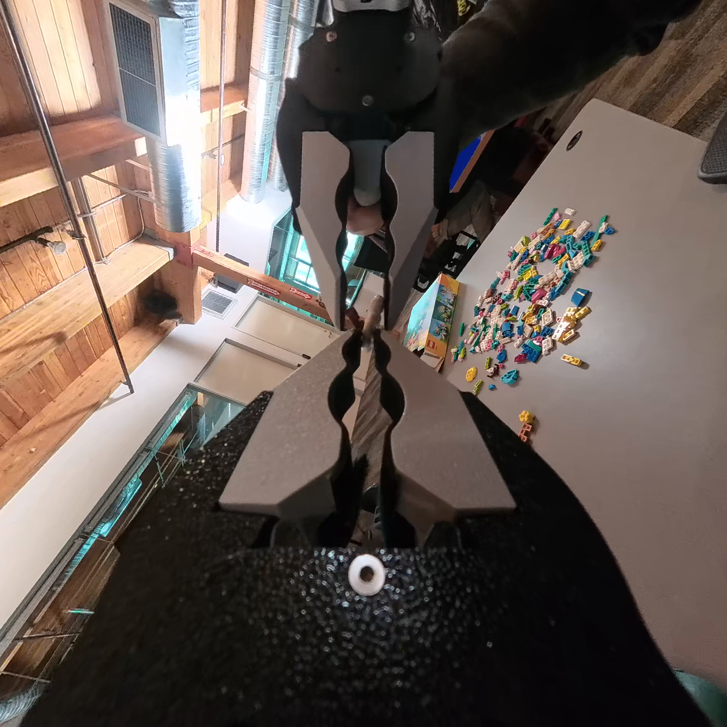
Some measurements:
front-most of the point at (155,350), the grey table @ (629,393) = grey table @ (629,393)
distance camera to the point at (666,491) (cm) = 24
the point at (97,685) distance from lens (cm) = 4
the point at (1,221) distance from lens (cm) = 222
depth of the point at (502,228) (cm) = 75
